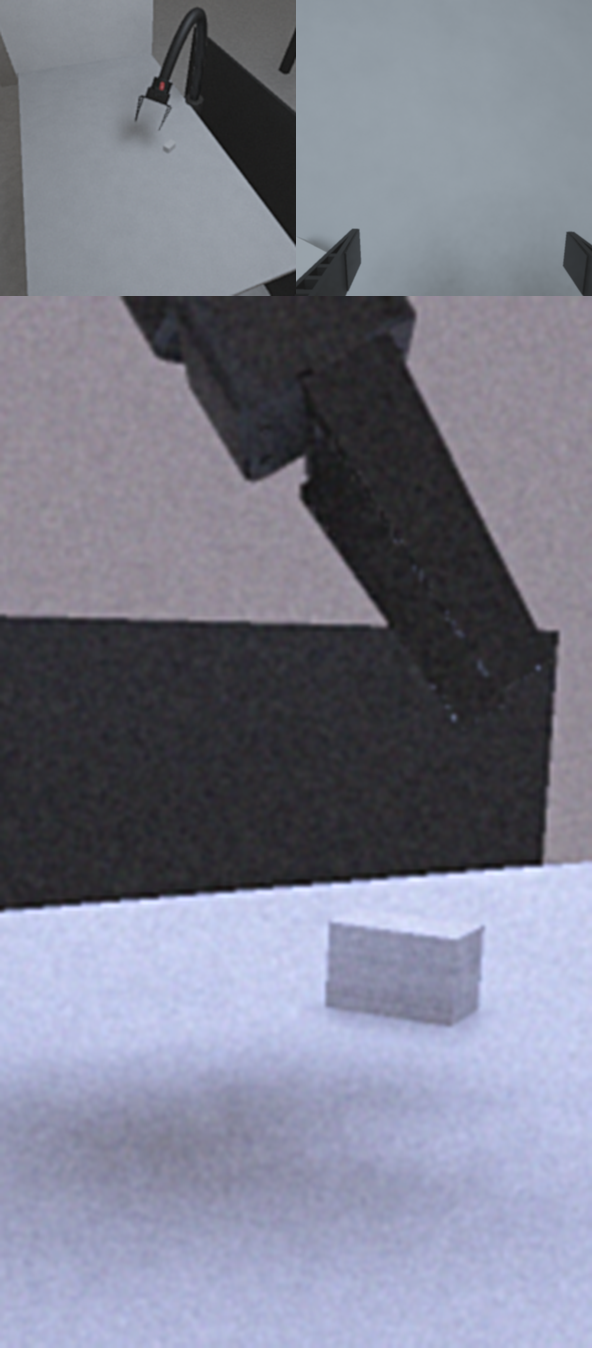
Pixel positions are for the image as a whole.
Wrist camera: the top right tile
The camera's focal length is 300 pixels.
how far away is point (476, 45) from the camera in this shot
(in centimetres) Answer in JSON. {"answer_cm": 33.7}
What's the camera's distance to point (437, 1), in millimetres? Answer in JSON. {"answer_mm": 349}
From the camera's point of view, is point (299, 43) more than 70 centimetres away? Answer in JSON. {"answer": false}
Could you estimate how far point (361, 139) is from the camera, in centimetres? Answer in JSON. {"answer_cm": 27.1}
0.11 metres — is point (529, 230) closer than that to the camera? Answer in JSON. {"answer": false}
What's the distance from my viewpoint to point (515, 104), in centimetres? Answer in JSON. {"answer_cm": 32.0}
